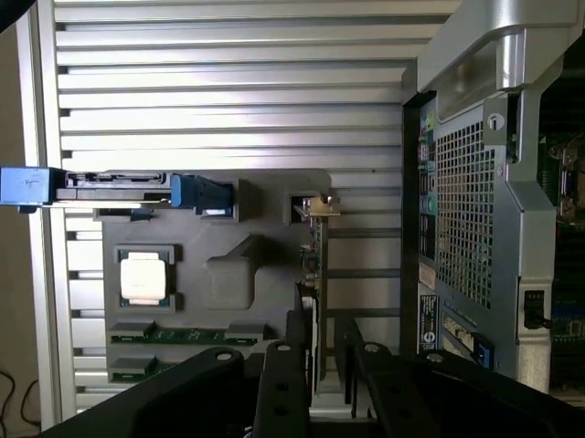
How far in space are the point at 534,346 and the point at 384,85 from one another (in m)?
0.252

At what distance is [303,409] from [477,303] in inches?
7.16

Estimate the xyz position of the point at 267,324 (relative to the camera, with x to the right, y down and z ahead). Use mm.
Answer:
(-24, 99, 350)

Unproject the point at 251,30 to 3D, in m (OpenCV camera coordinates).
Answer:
(-0.038, -0.181, 0.336)

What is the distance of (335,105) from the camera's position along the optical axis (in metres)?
0.341

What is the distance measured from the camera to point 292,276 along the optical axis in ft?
1.136

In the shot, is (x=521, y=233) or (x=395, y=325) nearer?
(x=521, y=233)

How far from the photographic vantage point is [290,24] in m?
0.334

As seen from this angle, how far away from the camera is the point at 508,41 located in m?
0.175

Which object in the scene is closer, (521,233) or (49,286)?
(521,233)

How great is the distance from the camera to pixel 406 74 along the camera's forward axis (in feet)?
1.035

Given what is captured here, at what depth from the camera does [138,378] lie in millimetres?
334

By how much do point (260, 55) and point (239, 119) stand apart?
0.209ft

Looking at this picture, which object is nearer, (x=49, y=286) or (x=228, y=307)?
(x=228, y=307)

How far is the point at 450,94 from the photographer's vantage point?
0.272m

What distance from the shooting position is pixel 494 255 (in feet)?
0.654

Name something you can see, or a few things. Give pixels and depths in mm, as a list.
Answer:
- hard drive [115, 188]: 193 mm
- gpu [316, 265]: 275 mm
- chip [143, 276]: 335 mm

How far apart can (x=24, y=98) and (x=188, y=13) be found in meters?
0.177
